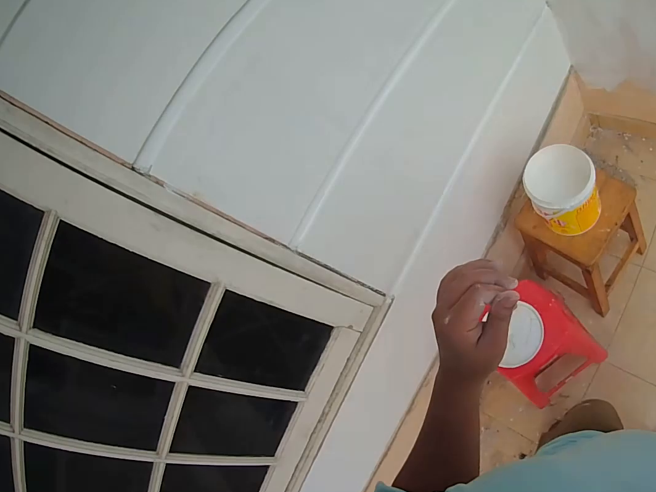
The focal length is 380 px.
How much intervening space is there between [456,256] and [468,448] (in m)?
0.75

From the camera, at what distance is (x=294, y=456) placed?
0.88 meters

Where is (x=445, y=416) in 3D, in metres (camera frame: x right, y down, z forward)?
(0.117, 0.178, 0.355)

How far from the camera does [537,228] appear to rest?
94.7cm

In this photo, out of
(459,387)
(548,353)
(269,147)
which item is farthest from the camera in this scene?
(548,353)

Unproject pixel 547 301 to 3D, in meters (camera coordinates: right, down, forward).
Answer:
(0.571, 0.140, 0.873)

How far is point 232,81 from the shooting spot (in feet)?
1.91

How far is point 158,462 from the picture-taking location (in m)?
0.65

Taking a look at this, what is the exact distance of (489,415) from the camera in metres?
1.25

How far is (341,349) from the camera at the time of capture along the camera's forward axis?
903 millimetres

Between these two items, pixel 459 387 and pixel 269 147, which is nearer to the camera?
pixel 459 387

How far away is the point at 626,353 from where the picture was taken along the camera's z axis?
94.5 cm

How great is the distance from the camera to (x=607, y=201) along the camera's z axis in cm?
79.6

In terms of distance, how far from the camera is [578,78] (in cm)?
114.2

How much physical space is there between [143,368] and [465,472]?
57.5cm

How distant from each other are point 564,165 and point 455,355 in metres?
0.82

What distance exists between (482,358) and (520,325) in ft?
2.22

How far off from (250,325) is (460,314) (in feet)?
5.92

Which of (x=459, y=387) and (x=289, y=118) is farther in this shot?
(x=289, y=118)

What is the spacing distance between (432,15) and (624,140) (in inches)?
42.73

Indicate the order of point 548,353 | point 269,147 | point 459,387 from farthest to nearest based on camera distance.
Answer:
point 548,353
point 269,147
point 459,387

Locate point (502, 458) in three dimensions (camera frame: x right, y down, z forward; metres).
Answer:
(0.623, 0.802, 1.158)
